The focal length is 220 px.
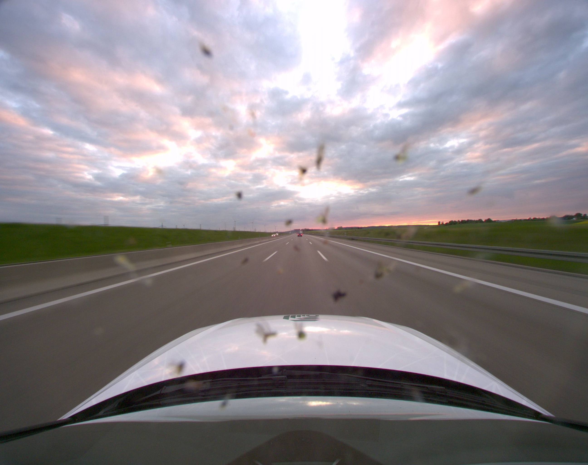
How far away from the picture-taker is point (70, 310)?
4515 millimetres

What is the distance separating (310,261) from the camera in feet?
37.6

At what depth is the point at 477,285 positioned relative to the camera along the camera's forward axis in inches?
232

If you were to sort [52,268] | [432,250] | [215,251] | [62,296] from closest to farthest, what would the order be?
[62,296] → [52,268] → [432,250] → [215,251]

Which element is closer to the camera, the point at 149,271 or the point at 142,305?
the point at 142,305

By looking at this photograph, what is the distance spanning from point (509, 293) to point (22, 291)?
1175 centimetres

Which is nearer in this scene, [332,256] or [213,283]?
[213,283]

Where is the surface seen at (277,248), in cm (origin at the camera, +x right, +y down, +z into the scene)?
(-201, 167, 2173)

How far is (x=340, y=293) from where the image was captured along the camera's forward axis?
543 cm

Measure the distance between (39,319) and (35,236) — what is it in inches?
1341

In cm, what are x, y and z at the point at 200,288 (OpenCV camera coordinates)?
(-271, 159, 613)

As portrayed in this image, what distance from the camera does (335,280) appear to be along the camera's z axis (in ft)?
22.7

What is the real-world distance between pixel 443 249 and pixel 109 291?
664 inches

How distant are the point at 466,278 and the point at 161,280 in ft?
32.5

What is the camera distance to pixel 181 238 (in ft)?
178

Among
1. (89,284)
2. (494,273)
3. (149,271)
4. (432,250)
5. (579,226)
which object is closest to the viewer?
(89,284)

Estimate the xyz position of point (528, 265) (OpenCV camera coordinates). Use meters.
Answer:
(8.80, 1.31, 8.40)

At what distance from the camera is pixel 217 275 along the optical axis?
7.99m

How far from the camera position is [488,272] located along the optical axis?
25.1 feet

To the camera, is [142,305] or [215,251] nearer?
[142,305]

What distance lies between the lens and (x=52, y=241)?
26.6 metres

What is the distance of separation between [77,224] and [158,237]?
13992 millimetres

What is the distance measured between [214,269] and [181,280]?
7.23 feet
